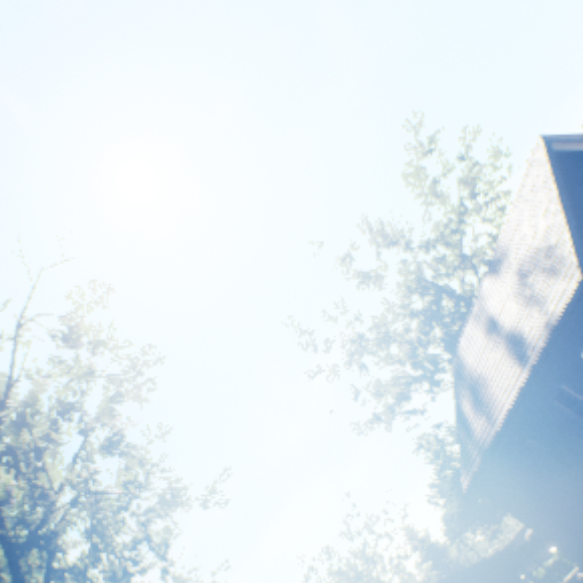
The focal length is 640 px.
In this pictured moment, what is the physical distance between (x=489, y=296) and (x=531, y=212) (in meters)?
4.27

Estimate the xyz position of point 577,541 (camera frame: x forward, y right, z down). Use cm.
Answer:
(2141, 1015, 892)

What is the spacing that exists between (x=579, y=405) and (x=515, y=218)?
24.0ft

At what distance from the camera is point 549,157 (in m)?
21.2

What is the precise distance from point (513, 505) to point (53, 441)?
54.8ft

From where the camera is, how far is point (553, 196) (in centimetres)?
1997

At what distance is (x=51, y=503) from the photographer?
1612 cm

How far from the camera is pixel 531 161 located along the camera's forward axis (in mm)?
22564

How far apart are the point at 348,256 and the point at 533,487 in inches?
689

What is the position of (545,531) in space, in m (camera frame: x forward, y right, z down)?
(22.35, 9.38, 8.91)

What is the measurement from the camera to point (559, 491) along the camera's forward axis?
21.0 metres

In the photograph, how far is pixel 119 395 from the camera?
17692 millimetres

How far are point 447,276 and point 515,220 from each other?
13895 millimetres

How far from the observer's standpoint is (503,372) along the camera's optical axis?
71.7 feet

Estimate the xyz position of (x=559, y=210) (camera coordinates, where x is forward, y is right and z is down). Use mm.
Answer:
(19300, 7739, -2115)

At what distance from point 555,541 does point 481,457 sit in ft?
13.6

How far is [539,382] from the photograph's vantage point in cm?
1971

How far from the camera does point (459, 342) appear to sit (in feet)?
93.5
